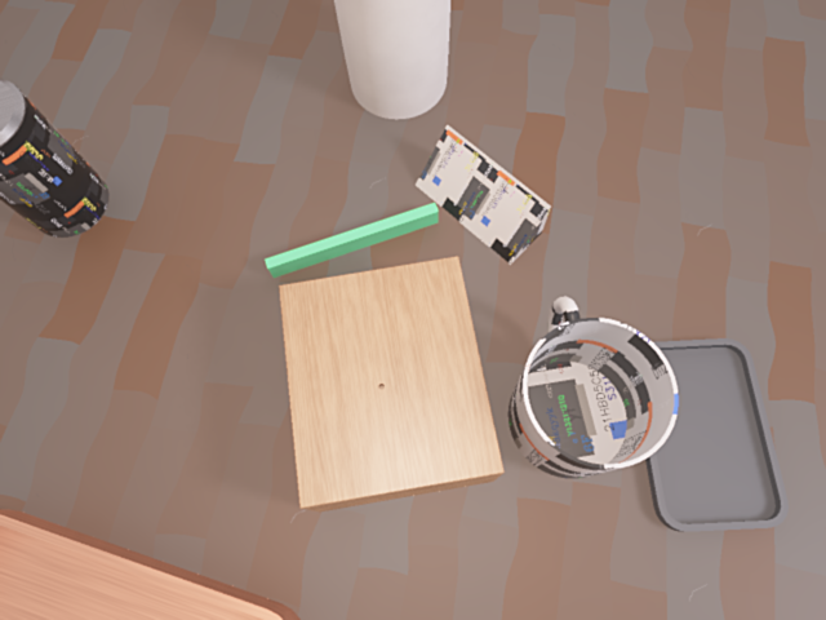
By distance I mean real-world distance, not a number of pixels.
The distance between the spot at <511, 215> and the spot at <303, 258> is 167 millimeters.
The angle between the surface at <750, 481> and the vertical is 90°.
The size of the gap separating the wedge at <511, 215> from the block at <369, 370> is 49 millimeters.
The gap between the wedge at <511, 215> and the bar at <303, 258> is 9 millimeters.
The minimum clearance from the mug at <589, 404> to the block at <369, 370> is 18 millimeters.
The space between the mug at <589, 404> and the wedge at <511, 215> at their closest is 67 millimeters.
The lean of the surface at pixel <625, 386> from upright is 1°.
